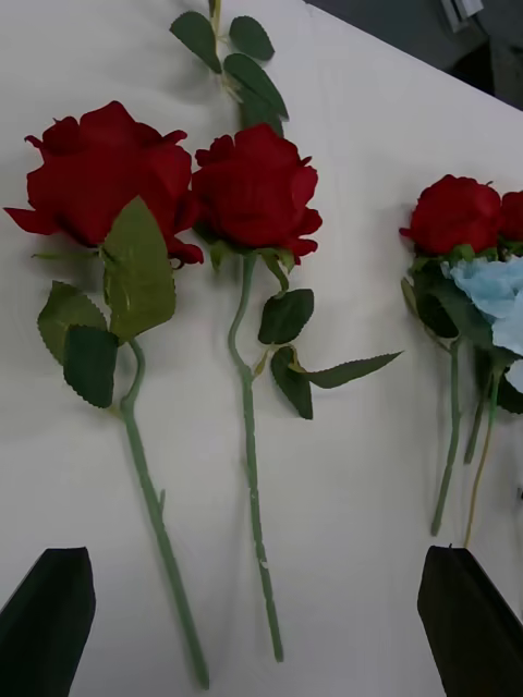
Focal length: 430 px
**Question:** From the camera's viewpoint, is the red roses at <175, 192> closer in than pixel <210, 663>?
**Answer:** Yes.

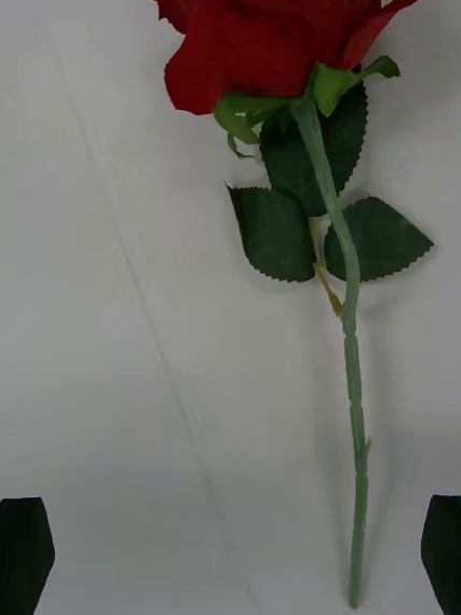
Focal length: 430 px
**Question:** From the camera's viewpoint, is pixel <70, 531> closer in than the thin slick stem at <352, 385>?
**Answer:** No.

